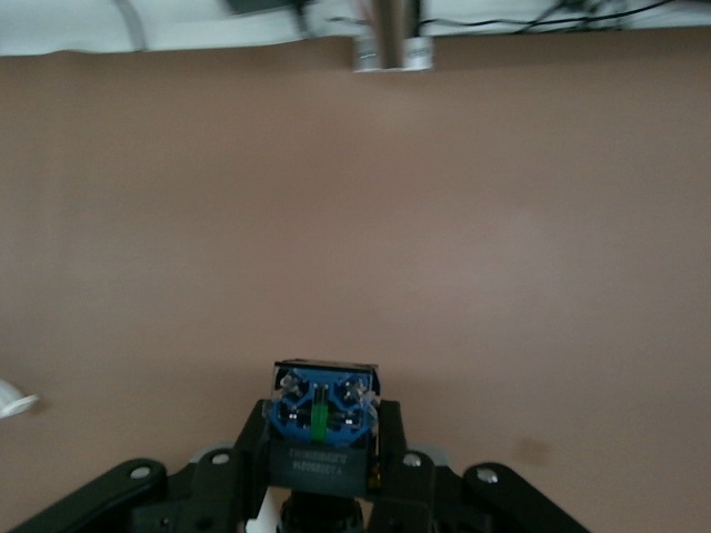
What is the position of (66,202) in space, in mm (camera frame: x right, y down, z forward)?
(-375, -84, 547)

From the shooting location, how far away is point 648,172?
0.450 metres

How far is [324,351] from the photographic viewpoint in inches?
18.76

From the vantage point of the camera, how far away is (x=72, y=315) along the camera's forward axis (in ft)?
1.726

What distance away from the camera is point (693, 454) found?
0.414 metres

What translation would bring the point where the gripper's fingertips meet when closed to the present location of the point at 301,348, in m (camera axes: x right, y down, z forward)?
(-0.053, 0.030, 0.317)

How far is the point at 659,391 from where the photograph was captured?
42.4 centimetres

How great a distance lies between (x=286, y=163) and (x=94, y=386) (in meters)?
0.352

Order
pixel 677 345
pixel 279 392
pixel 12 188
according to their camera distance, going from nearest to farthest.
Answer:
pixel 279 392, pixel 677 345, pixel 12 188

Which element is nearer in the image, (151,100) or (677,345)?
(677,345)

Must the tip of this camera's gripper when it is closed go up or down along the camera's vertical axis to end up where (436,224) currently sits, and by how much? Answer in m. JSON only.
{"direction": "up", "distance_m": 0.108}

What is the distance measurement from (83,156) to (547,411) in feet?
2.072

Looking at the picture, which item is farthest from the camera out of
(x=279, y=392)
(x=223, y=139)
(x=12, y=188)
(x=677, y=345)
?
(x=12, y=188)

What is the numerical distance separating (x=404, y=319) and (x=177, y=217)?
0.985 ft

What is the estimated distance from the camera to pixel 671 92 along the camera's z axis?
1.499 feet

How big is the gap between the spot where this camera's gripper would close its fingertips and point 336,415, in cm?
3.9

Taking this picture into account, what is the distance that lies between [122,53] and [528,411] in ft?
2.171

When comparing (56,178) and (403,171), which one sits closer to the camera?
(403,171)

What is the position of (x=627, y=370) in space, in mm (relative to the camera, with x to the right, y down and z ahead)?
(272, 103, 431)

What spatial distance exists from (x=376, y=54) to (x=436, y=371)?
0.370m

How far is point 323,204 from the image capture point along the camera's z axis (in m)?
0.497

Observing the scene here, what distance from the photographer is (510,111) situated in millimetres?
479

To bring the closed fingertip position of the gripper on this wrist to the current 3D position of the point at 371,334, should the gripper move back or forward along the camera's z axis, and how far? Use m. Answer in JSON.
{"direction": "forward", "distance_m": 0.308}

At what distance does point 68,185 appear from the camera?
549mm

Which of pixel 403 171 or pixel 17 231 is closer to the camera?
pixel 403 171

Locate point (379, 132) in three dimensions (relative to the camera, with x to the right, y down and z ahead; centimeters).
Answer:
(2.4, -15.7, 49.8)

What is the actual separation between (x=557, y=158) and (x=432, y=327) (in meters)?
0.229
